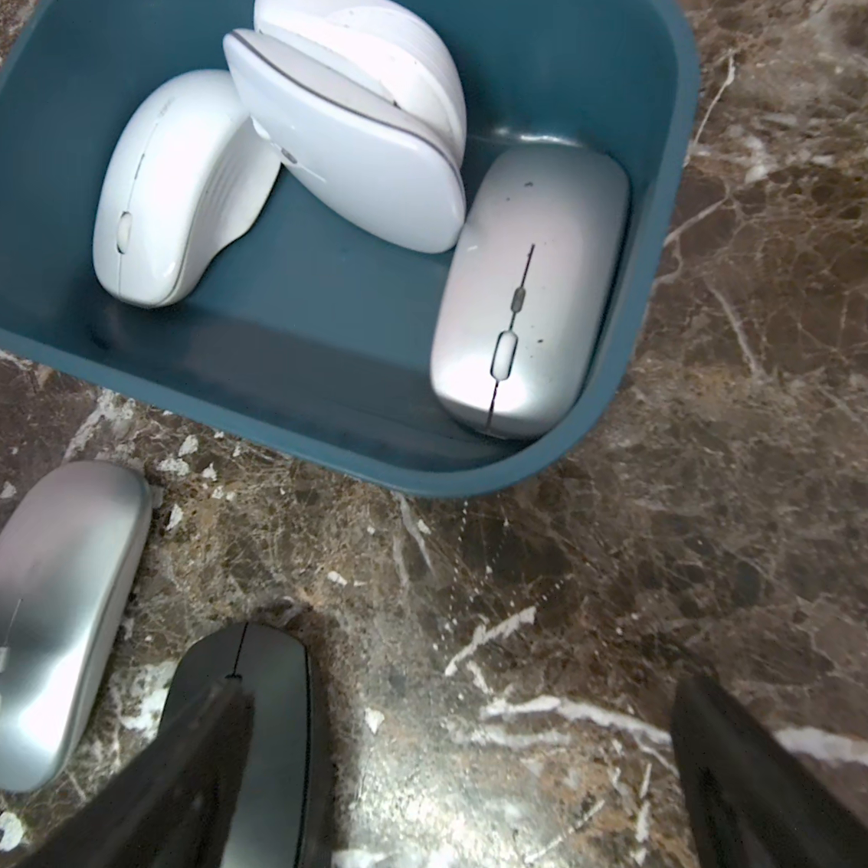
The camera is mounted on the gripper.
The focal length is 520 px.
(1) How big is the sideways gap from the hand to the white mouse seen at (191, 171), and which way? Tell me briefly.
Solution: Around 11.0 cm left.
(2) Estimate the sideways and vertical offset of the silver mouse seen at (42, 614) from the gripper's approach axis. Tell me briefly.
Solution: It's 15.2 cm left and 5.7 cm down.
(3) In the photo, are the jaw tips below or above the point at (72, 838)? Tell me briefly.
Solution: In the photo, the jaw tips are above the point at (72, 838).
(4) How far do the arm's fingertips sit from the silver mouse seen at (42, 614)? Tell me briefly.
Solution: Close to 17.9 cm.
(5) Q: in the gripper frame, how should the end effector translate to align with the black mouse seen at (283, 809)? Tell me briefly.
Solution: About 5.3 cm left and 8.3 cm down.
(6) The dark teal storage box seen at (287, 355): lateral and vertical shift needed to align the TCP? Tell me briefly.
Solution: Approximately 7.2 cm left and 1.2 cm up.
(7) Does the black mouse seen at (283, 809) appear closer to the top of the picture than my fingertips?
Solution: No.
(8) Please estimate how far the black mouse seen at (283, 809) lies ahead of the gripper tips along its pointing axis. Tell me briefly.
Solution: 2.8 cm or so.
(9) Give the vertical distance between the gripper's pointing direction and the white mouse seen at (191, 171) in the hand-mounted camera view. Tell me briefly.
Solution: Target offset 7.8 cm up.
